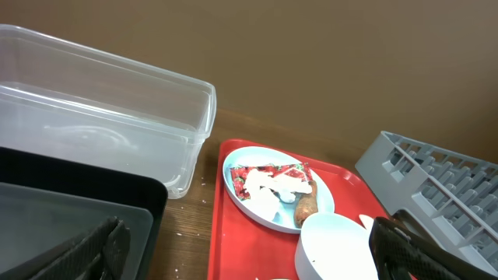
Q1. How big is the sideways gap from the hand to the plate at 289,222, and which way? Report lengths in cm.
A1. 5.6 cm right

Q2. What is the depth value of the bowl at 335,249? Report lengths in cm.
A2. Roughly 32.1 cm

Q3. What vertical correction in the tool frame aligns the tool tip with the bowl at 335,249? Report lengths in cm.
A3. 19.4 cm down

Q4. Which way, and how far, should the hand shift sideways to be centered on the bowl at 335,249? Report lengths in cm.
A4. 11.0 cm right

Q5. What depth would a depth sensor at the camera report for the plate at 289,222? Report lengths in cm.
A5. Roughly 34.9 cm

